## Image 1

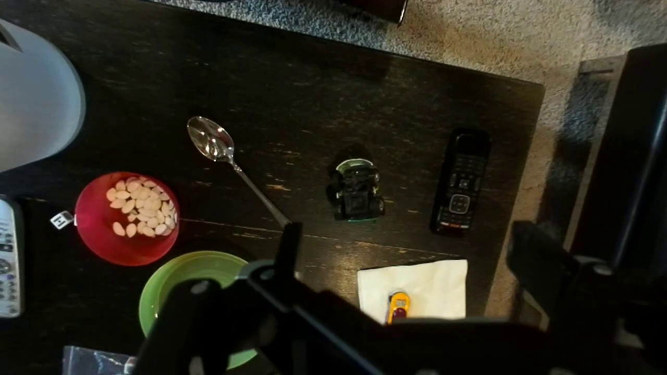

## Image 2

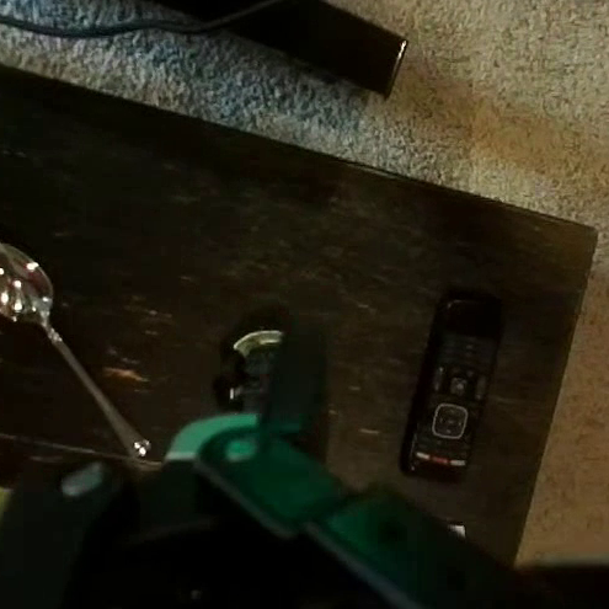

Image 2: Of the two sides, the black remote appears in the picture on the right.
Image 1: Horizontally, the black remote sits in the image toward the right.
